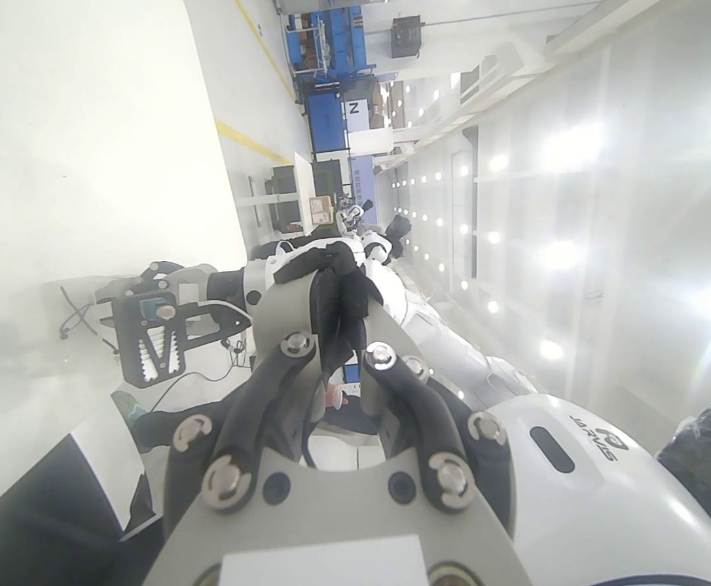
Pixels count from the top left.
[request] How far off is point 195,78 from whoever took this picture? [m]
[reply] 0.57m
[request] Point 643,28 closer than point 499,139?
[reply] yep
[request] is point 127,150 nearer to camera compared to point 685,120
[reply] yep
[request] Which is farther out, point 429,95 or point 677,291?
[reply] point 429,95
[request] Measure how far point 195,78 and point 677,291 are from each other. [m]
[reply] 4.65m
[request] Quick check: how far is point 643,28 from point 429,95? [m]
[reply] 3.54m
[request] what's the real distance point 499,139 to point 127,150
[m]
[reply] 6.18m
